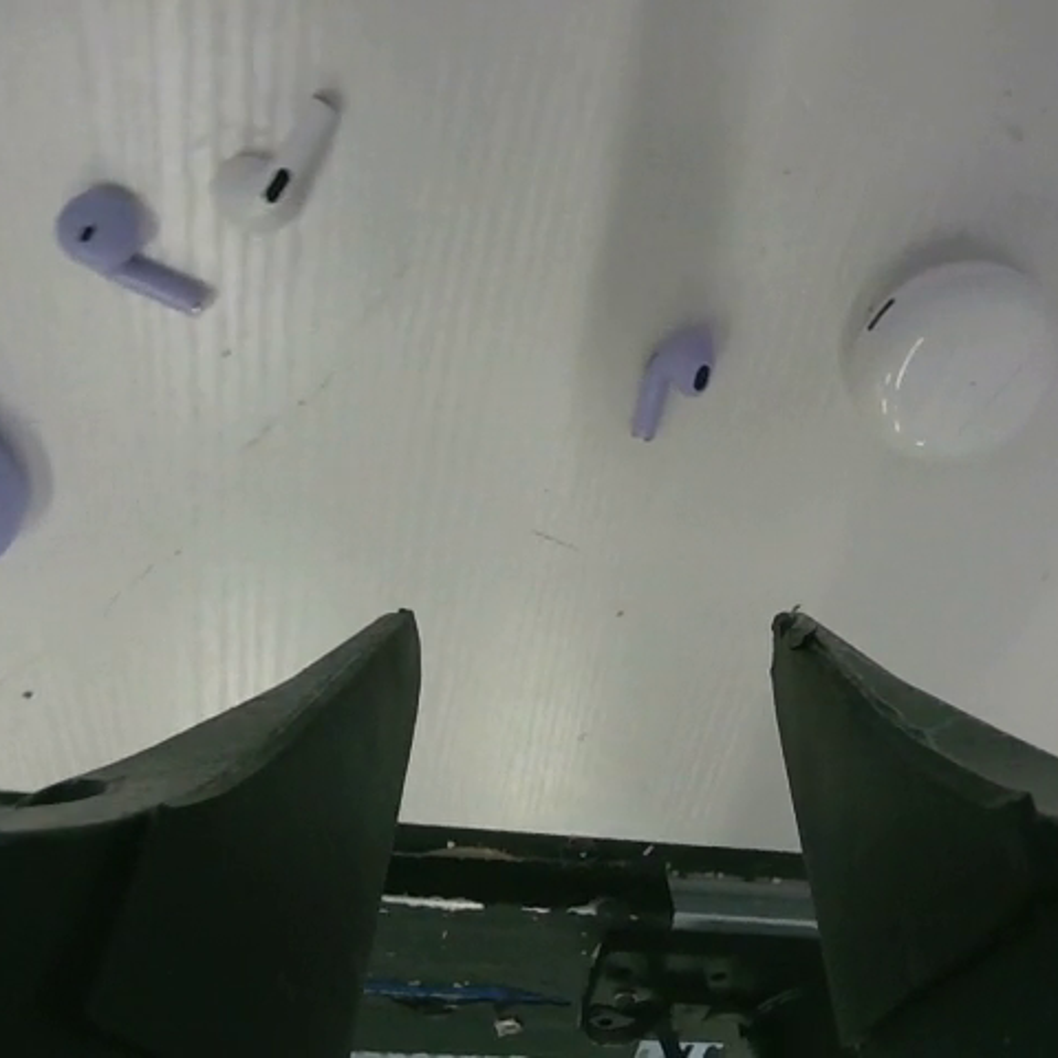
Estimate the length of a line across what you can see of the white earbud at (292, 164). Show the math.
Actual size ≈ 2.8 cm
Opposite edges: (225, 215), (331, 136)
Size in pixels = √((331 - 225)² + (215 - 136)²) = 132 px
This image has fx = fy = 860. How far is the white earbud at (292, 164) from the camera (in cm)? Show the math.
Depth = focal length × actual size / size in pixels = 860 × 2.8 / 132 = 18.2 cm
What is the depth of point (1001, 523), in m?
0.249
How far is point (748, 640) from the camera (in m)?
0.269
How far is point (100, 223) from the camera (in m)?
0.185
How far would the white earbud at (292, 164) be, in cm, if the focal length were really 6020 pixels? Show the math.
Depth = focal length × actual size / size in pixels = 6020 × 2.8 / 132 = 127.7 cm
